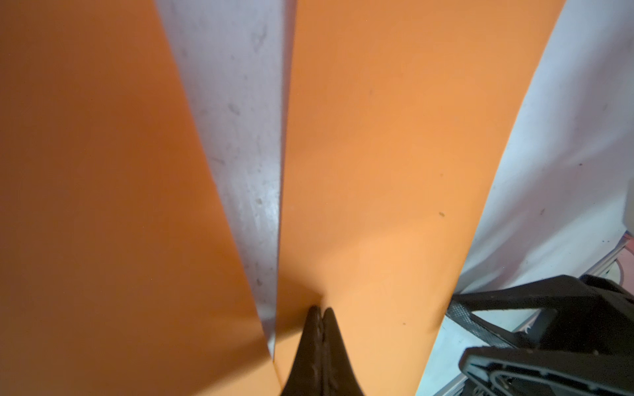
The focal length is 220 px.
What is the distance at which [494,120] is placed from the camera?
91mm

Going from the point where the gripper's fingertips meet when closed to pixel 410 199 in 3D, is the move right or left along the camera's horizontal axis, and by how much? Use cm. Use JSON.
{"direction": "right", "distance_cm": 3.8}

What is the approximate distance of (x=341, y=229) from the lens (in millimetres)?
83

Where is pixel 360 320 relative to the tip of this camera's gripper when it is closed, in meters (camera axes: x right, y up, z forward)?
(0.021, -0.009, 0.017)

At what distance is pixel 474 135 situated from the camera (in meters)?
0.090

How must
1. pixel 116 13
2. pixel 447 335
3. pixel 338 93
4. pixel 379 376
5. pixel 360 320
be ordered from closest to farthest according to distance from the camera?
pixel 116 13 → pixel 338 93 → pixel 360 320 → pixel 379 376 → pixel 447 335

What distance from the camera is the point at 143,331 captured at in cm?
6.5

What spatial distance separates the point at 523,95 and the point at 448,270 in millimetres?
91

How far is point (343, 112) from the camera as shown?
0.207 feet

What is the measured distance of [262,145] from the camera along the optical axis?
0.059 meters

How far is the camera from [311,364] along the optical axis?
65 mm

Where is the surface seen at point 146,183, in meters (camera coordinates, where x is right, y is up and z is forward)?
(-0.040, 0.003, 0.051)

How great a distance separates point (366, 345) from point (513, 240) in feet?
0.414

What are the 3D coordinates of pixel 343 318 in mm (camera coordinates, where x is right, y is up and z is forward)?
(12, -56, 107)

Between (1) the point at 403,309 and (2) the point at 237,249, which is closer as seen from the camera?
(2) the point at 237,249

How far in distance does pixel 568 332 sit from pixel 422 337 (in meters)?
0.091

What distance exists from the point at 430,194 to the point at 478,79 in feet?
0.139

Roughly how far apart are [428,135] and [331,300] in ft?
0.243

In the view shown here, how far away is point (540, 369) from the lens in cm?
11.0

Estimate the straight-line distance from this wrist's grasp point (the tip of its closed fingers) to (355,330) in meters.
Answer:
0.032

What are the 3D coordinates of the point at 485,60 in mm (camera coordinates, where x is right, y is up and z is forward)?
(58, 43, 76)

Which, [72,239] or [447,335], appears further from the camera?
[447,335]

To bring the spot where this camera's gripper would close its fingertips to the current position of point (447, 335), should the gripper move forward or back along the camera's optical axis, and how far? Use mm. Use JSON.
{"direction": "forward", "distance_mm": 82}

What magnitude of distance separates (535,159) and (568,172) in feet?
0.193

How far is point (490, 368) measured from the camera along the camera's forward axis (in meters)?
0.125

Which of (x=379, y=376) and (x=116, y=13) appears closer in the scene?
(x=116, y=13)

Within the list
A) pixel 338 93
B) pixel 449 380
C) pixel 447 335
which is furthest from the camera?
pixel 449 380
